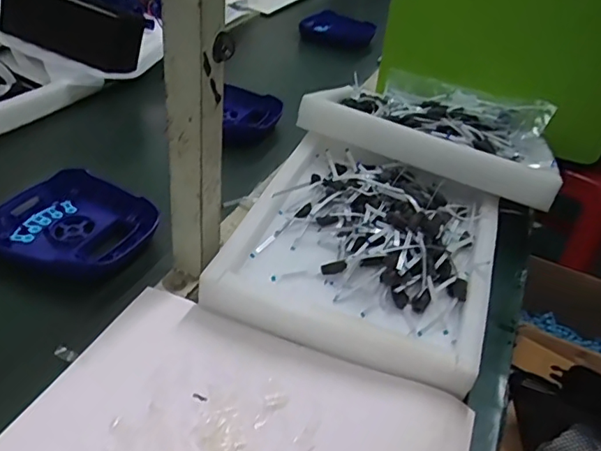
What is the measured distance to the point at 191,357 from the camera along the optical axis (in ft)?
1.719

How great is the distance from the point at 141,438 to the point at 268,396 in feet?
0.380

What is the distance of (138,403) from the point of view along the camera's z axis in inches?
18.88

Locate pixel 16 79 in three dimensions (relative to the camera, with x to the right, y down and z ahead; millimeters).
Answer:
(-462, -238, 871)

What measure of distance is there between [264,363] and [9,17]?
0.803 m

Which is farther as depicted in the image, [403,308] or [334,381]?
[403,308]

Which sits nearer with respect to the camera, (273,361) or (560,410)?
(273,361)

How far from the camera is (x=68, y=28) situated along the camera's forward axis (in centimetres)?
93.7

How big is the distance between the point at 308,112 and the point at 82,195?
31.9cm

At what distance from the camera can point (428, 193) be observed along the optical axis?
0.687 m

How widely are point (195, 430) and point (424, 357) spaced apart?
8.70 inches

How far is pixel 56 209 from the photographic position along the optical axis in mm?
690

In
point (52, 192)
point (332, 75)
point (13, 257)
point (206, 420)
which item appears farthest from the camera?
point (332, 75)

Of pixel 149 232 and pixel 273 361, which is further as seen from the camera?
pixel 149 232

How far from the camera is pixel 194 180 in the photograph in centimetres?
54.1

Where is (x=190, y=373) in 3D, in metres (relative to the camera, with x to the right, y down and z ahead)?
(-0.105, 0.142, 0.511)

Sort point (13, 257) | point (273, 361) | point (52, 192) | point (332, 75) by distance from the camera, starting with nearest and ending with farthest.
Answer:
point (273, 361) < point (13, 257) < point (52, 192) < point (332, 75)

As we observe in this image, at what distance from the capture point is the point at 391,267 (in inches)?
23.15

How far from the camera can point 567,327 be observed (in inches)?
58.70

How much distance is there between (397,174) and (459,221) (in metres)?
0.102

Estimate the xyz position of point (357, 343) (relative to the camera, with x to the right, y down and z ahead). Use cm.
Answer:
(5.6, 11.6, 52.6)

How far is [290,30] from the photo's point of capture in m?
1.383

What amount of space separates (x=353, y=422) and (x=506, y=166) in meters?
0.396
